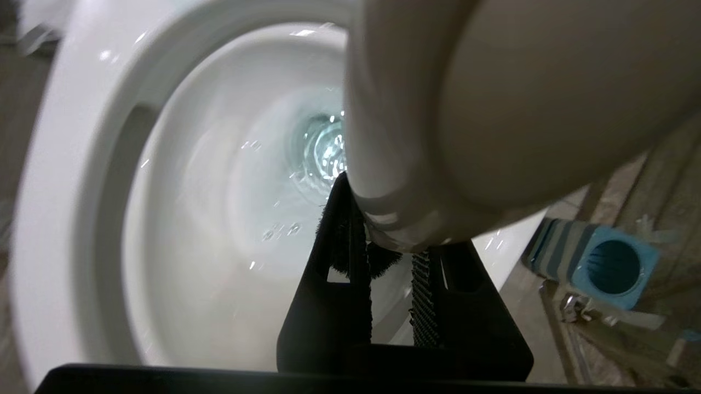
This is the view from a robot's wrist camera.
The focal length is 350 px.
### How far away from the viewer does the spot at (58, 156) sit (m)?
The depth is 0.259 m.

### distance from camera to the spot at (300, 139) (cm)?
That's 44.2 cm.

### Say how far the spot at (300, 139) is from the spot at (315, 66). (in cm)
The distance is about 11.0 cm.

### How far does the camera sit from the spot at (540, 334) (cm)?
Close to 68.1 cm.

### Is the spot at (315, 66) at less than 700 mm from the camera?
Yes

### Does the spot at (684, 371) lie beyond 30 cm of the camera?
Yes

